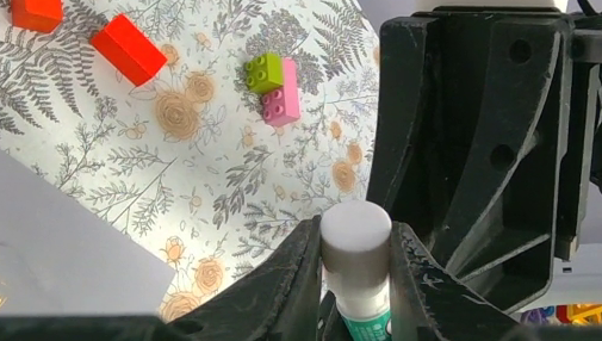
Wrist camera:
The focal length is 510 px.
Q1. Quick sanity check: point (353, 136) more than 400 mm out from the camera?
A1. yep

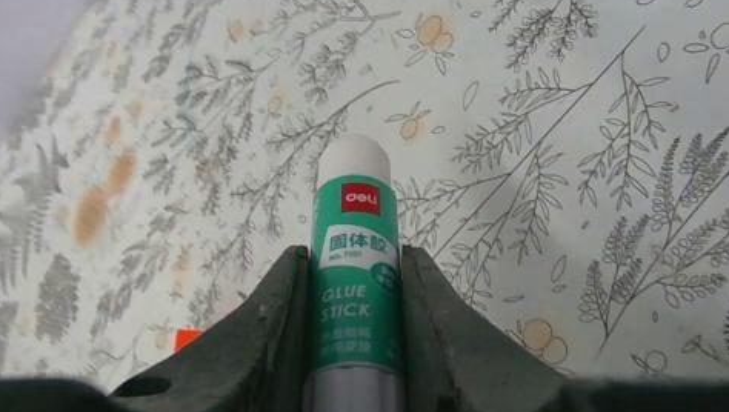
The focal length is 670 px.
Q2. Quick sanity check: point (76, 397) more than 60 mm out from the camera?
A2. nope

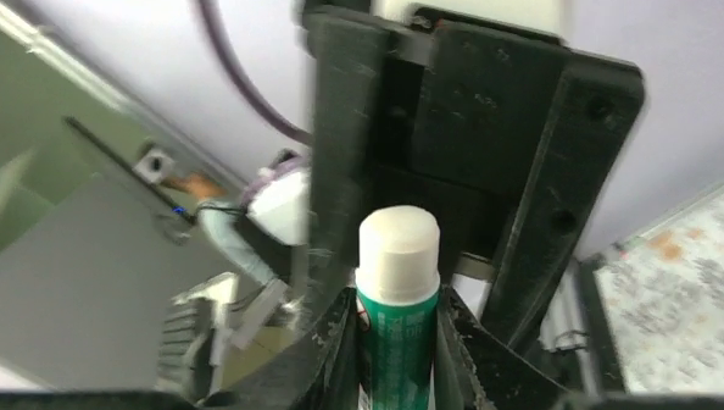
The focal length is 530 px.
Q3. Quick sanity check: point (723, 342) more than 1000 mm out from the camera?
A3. nope

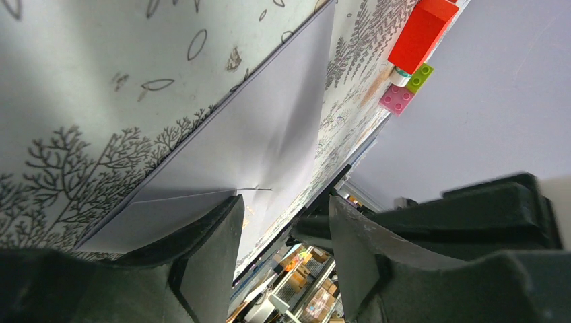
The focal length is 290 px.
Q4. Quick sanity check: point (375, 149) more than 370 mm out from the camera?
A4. yep

